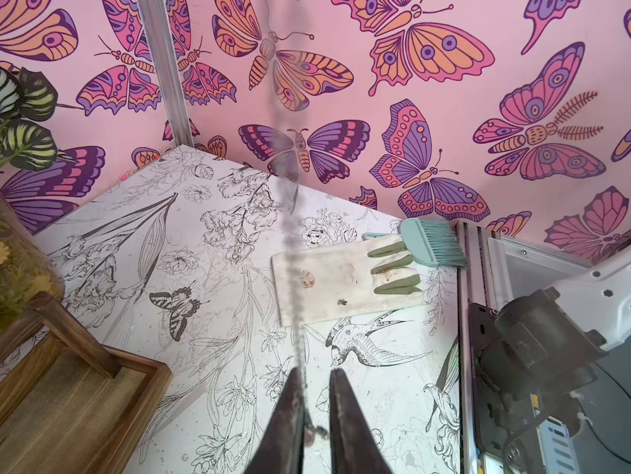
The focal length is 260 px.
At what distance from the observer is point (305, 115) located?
22.67 inches

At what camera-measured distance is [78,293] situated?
39.9cm

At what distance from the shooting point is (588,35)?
0.35 metres

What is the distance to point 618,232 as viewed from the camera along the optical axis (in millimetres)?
482

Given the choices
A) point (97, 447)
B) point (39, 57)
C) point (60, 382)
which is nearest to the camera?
point (97, 447)

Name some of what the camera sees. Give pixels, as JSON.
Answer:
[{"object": "necklace", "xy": [292, 284]}]

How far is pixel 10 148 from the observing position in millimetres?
283

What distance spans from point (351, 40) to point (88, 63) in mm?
486

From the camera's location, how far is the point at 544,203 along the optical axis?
1.643 feet

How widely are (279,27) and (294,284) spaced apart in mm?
445

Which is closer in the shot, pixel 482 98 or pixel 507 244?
pixel 482 98

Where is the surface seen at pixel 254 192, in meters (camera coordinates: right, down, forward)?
(-0.138, -0.094, 0.601)

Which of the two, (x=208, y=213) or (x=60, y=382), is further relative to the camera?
(x=208, y=213)

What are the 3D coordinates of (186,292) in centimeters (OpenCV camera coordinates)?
(-20.1, 8.1, 41.8)

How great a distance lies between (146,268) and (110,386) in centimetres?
17.0

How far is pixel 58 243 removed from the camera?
0.46m

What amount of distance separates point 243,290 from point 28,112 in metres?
0.32

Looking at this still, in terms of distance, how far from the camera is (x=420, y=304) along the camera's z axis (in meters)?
0.44
